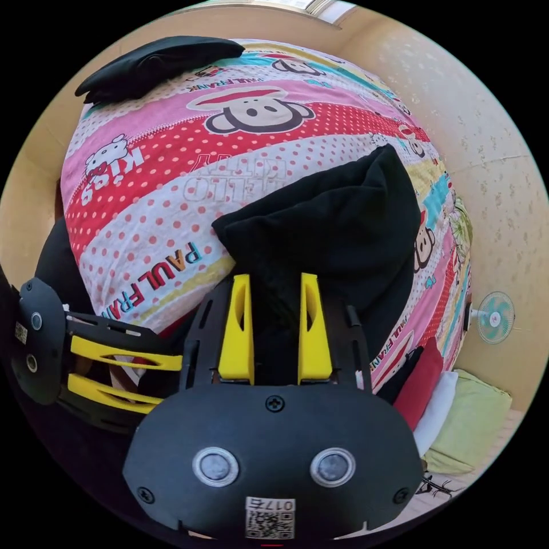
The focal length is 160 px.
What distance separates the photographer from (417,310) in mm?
351

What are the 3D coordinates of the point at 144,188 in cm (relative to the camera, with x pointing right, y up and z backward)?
(-16.1, 11.3, -14.0)

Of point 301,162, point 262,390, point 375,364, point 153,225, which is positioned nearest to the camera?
point 262,390

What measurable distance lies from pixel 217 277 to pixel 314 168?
0.221 m

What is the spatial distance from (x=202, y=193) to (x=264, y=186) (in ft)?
0.268

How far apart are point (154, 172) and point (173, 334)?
0.670 feet

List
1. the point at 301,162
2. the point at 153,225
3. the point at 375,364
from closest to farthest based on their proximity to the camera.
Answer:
1. the point at 153,225
2. the point at 301,162
3. the point at 375,364

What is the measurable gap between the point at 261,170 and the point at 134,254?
0.194 metres

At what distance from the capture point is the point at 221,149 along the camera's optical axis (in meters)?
0.175

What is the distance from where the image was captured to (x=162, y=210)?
15.0 cm

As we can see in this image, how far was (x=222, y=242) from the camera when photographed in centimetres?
16.2

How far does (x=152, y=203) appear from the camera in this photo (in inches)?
5.73

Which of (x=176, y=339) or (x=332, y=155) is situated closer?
(x=176, y=339)

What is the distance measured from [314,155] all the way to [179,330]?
0.325 metres

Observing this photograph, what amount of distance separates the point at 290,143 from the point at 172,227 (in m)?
0.221

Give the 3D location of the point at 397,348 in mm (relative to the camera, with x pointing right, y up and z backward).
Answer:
(317, -177, -319)

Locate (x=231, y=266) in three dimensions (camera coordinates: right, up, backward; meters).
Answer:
(-0.050, 0.016, -0.180)

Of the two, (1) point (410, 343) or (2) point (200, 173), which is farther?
(1) point (410, 343)

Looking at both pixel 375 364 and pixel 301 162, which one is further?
pixel 375 364

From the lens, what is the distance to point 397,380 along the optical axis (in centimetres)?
31.1

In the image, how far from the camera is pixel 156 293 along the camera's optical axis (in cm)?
15.1

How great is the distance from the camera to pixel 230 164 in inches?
7.05

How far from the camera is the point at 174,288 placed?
0.159m
